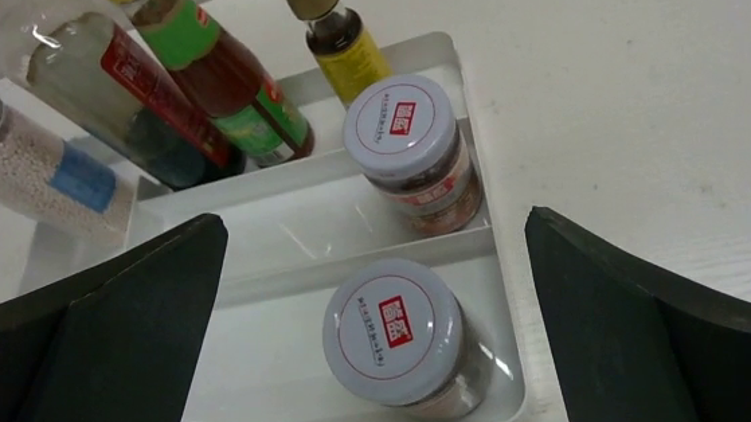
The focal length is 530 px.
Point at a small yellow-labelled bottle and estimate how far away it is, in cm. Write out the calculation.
Pixel: (340, 42)
Opposite edges: (306, 39), (353, 11)
Apparent size = √((353 - 306)² + (39 - 11)²) = 55 px
Real size ≈ 3.3 cm
Depth = focal length · real size / apparent size = 530 · 3.3 / 55 = 31.8 cm
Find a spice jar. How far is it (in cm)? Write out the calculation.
Pixel: (406, 141)
Opposite edges: (366, 175), (463, 137)
Apparent size = √((463 - 366)² + (175 - 137)²) = 104 px
Real size ≈ 5.7 cm
Depth = focal length · real size / apparent size = 530 · 5.7 / 104 = 29.0 cm
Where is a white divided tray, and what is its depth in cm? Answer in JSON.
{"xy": [306, 222], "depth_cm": 38.5}
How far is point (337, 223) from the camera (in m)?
0.38
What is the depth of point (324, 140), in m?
0.42
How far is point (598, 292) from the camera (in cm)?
9.7
